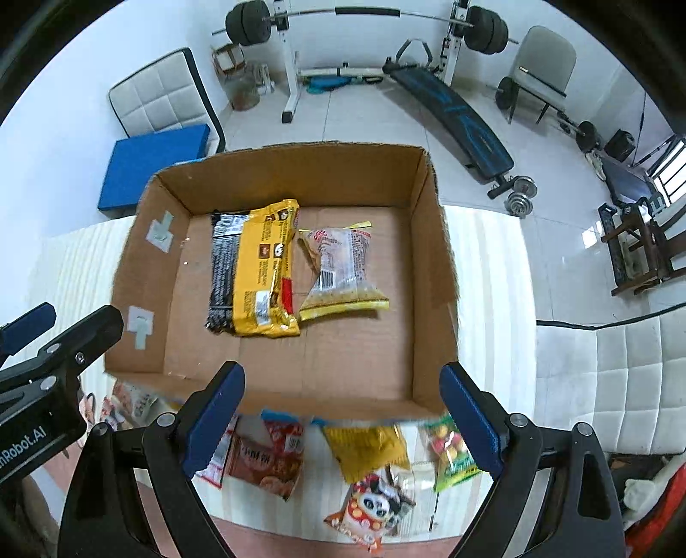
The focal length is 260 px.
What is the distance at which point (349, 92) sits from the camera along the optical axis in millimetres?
1426

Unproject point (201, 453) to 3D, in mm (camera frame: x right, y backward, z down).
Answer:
(-43, -61, 49)

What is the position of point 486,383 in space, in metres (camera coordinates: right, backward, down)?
(0.176, -0.276, 0.113)

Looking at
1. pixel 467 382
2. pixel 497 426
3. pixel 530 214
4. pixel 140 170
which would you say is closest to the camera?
pixel 497 426

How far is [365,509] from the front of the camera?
0.236m

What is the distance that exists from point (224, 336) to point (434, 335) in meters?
0.240

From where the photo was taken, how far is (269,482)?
0.830 feet

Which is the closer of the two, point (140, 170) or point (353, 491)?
point (353, 491)

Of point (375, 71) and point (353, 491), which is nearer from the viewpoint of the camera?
point (353, 491)

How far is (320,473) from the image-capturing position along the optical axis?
0.259 metres

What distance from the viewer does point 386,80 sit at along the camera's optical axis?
4.763ft

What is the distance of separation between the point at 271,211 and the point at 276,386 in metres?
0.209

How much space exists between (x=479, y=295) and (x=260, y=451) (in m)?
0.332

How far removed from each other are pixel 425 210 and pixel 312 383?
0.222 m

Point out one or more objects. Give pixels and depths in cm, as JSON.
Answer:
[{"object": "yellow packet", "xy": [365, 449], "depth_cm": 24.5}, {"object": "green candy bag", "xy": [450, 455], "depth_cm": 23.4}, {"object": "open cardboard box", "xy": [433, 240], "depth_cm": 23.5}, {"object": "panda packet", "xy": [373, 506], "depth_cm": 23.7}, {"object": "brown packet", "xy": [266, 465], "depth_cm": 26.0}]

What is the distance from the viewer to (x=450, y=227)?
1.096ft

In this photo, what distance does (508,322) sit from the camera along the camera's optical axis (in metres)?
0.295

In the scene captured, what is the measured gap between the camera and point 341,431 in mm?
256
